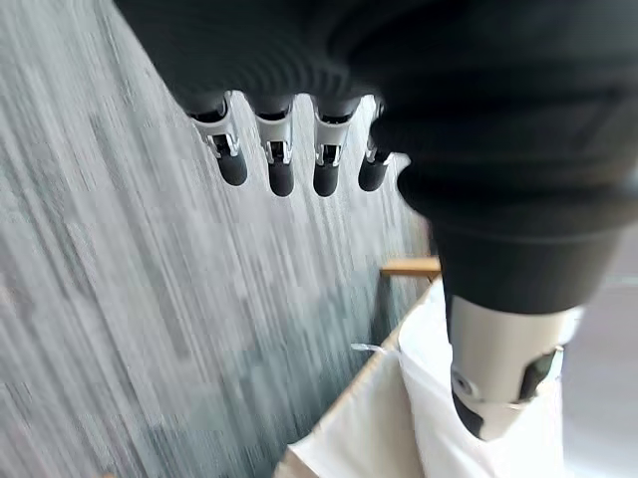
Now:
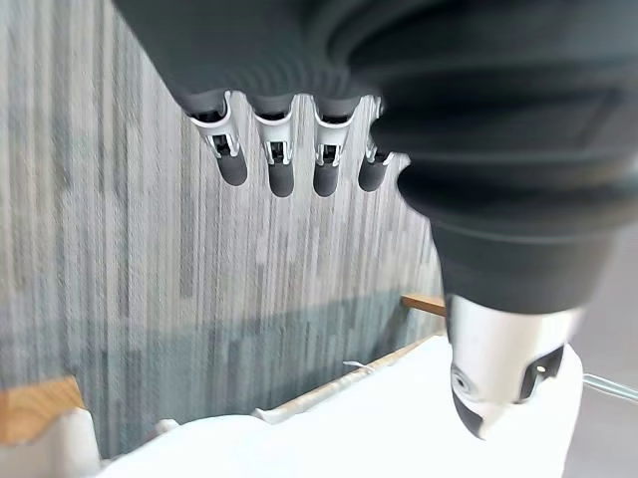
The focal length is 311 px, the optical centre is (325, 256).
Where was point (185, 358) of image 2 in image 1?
[205, 410]
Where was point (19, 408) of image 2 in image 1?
out of view
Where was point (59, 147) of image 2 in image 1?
[4, 276]
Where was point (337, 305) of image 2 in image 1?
[325, 303]
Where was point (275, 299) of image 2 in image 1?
[267, 323]
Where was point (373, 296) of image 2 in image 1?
[354, 280]
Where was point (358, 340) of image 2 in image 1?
[353, 324]
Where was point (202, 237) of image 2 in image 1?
[180, 298]
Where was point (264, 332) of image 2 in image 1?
[267, 356]
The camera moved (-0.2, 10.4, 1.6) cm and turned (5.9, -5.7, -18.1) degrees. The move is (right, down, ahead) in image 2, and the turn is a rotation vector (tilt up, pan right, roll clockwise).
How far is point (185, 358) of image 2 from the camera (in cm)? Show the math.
Same point in image 1: (205, 410)
Lens distortion: small
With the camera's turn undone = (205, 410) rotated by (-5.9, 5.7, 18.1) degrees = (187, 403)
Disparity in y = 403 - 358 = 45 px
Pixels from centre = 403 - 256 = 147 px
Depth = (focal length * move down - pixels from centre * move ahead) / disparity = (311 * 10.4 - 147 * 1.6) / 45 = (3234.4 - 235.2) / 45 = 2999.2 / 45 = 66.6 cm
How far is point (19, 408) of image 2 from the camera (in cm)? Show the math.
Same point in image 1: out of view, so can't triangulate
Estimated depth ≈ 43.5 cm
